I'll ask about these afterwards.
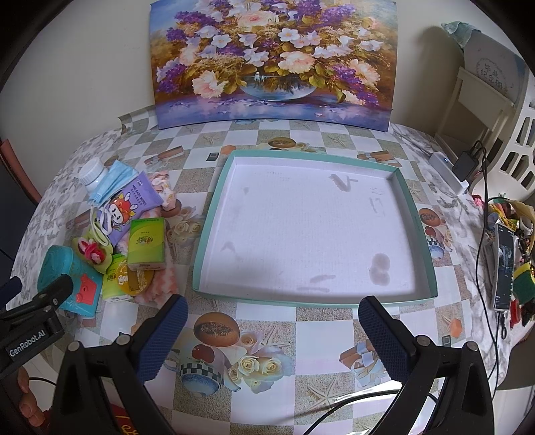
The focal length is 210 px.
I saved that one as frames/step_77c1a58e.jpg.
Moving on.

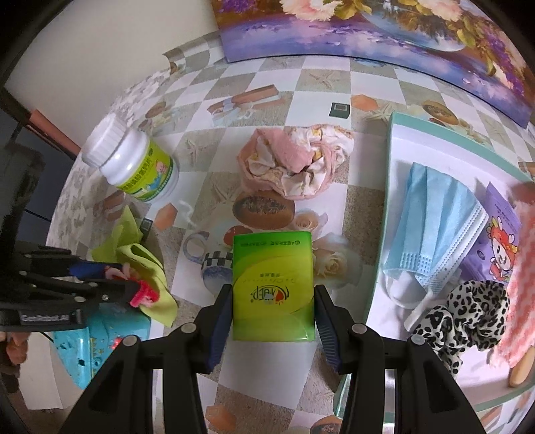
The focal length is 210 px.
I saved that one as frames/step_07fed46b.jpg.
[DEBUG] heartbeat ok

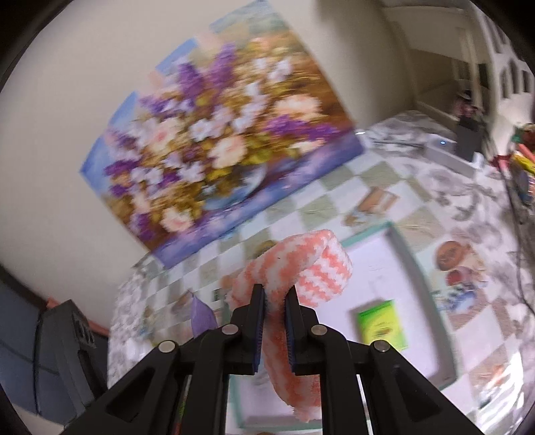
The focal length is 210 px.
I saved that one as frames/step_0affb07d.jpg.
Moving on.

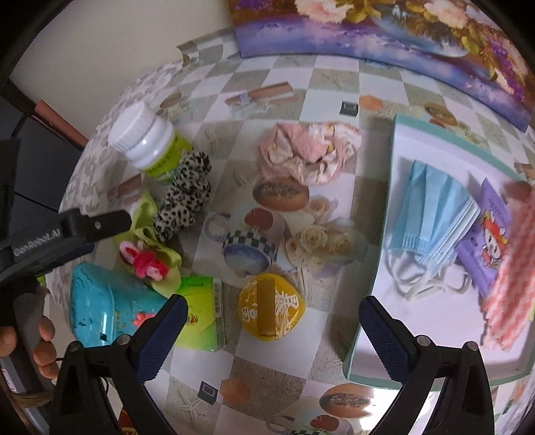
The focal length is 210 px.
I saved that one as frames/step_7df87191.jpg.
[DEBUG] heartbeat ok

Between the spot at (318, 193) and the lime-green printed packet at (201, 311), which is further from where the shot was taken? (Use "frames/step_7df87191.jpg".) the spot at (318, 193)
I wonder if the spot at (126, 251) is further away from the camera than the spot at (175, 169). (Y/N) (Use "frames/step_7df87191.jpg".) N
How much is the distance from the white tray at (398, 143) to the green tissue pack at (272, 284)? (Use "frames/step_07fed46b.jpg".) 16.1 cm
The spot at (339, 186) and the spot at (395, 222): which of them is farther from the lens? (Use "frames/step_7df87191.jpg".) the spot at (339, 186)
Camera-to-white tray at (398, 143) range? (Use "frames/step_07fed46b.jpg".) 14.5 cm
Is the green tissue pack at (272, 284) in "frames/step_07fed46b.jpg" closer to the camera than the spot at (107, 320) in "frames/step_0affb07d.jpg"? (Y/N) Y
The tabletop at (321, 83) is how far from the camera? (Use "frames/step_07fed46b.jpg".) 19.2 cm
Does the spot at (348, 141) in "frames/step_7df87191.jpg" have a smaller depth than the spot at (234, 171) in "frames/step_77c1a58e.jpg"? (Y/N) Y
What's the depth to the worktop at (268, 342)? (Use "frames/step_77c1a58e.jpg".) 19.7 cm
